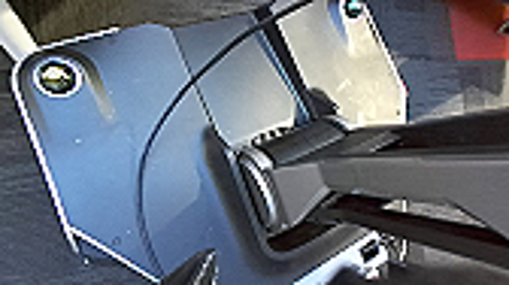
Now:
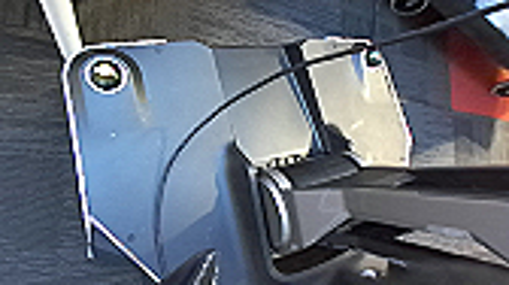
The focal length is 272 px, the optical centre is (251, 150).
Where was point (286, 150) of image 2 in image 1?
[269, 124]
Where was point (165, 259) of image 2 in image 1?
[156, 255]
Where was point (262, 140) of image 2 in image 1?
[241, 118]
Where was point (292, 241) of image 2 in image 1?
[281, 219]
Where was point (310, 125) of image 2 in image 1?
[293, 93]
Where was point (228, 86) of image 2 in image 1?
[197, 65]
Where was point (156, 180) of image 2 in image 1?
[132, 179]
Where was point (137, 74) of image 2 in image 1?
[92, 70]
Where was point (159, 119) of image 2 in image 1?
[124, 115]
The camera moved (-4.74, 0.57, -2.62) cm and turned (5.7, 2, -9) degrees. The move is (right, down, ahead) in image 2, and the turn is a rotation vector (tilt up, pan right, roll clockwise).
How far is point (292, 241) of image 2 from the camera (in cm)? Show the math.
Match in image 1: (281, 219)
Lens distortion: small
Without the rotation = (281, 219) rotated by (-5.7, -2, 9) degrees = (259, 252)
Shift in x = 259 - 292 = -33 px
Pixels from centre = 259 - 251 = 8 px
Depth = (focal length · move right - pixels from centre · move ahead) / shift = (272 · (-4.74) - 8 · (-2.62)) / (-33) = (-1289.28 - (-20.96)) / (-33) = -1268.32 / (-33) = 38.4 cm
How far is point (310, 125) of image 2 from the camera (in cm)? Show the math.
Match in image 1: (293, 93)
Lens distortion: small
Without the rotation = (293, 93) rotated by (-5.7, -2, 9) degrees = (289, 127)
Shift in x = 289 - 310 = -21 px
Pixels from centre = 289 - 251 = 38 px
Depth = (focal length · move right - pixels from centre · move ahead) / shift = (272 · (-4.74) - 38 · (-2.62)) / (-21) = (-1289.28 - (-99.56)) / (-21) = -1189.72 / (-21) = 56.7 cm
